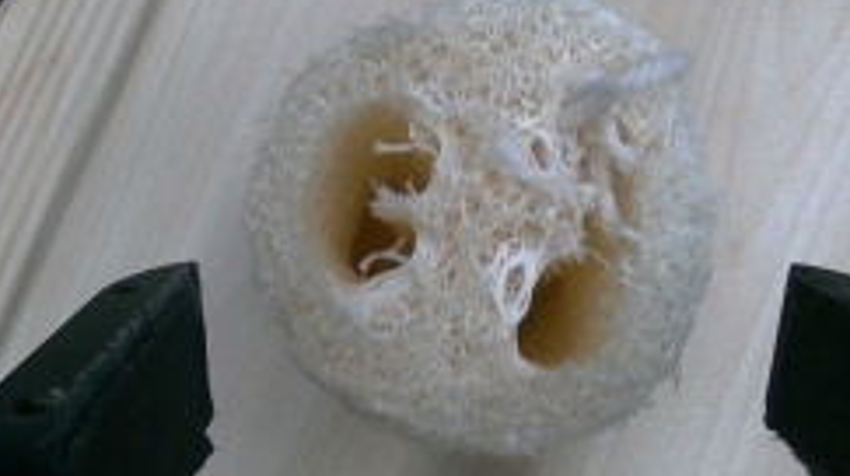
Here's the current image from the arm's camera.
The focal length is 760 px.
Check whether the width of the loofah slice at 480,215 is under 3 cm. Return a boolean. false
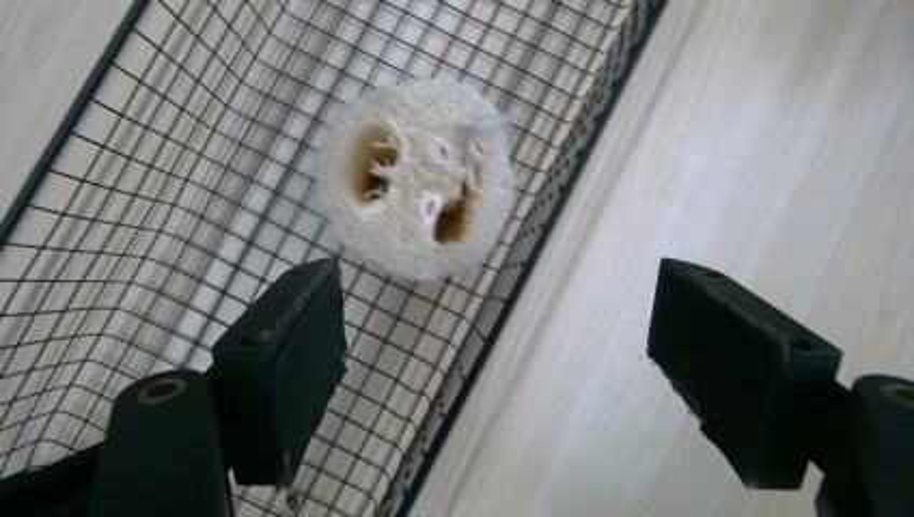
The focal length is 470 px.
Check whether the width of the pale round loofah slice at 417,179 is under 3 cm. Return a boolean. false
